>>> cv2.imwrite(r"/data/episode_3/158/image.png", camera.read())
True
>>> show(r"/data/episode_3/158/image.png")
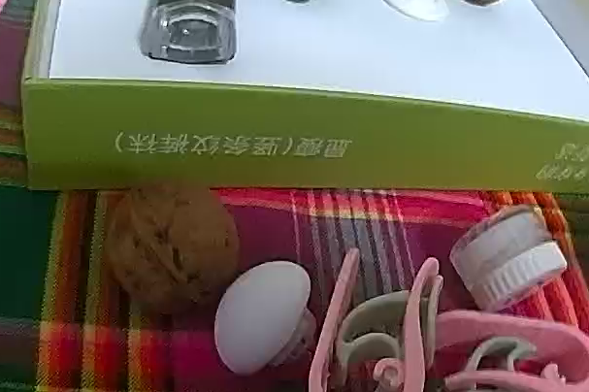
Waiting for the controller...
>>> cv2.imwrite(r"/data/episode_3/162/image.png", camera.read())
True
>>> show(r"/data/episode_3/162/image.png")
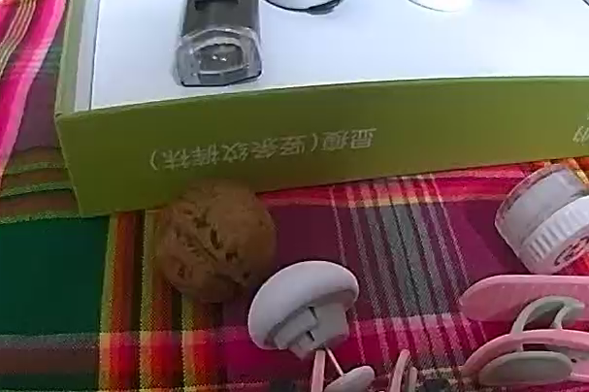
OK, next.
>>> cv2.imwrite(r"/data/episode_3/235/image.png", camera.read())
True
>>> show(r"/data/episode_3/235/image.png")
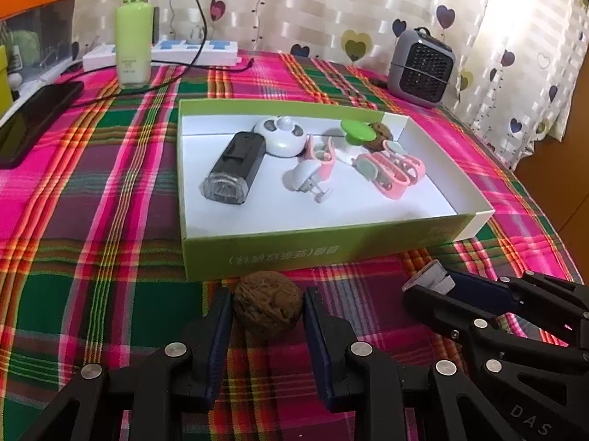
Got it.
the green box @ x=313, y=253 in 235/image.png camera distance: 14.7 cm
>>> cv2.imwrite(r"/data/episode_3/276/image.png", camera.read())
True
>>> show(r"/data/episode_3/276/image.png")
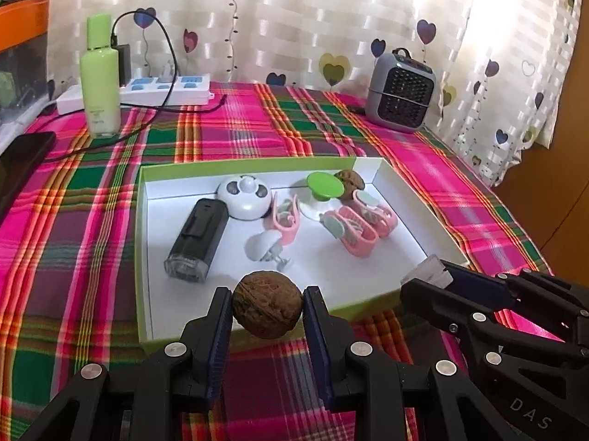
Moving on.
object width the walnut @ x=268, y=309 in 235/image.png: 3.0 cm
